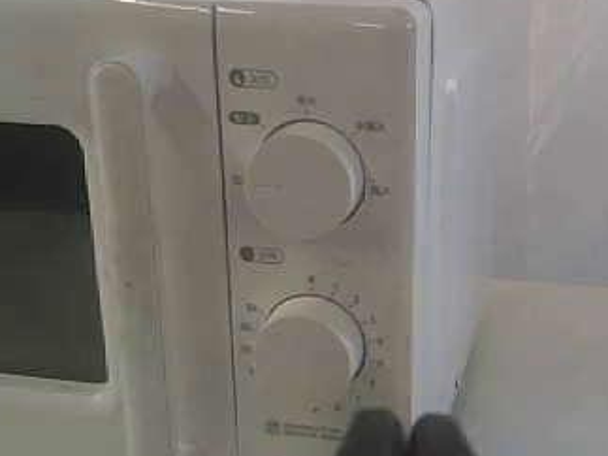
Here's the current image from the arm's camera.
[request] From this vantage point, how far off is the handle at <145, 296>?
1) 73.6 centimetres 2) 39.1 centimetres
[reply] 2) 39.1 centimetres
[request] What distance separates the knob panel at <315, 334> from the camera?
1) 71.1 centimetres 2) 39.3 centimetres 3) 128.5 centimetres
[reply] 2) 39.3 centimetres
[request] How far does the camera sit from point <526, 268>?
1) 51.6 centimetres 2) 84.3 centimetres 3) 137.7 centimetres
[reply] 2) 84.3 centimetres
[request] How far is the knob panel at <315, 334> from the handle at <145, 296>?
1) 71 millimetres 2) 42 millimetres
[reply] 1) 71 millimetres
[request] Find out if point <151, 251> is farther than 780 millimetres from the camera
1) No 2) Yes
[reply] 1) No
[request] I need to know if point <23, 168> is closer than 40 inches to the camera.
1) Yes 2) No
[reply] 1) Yes
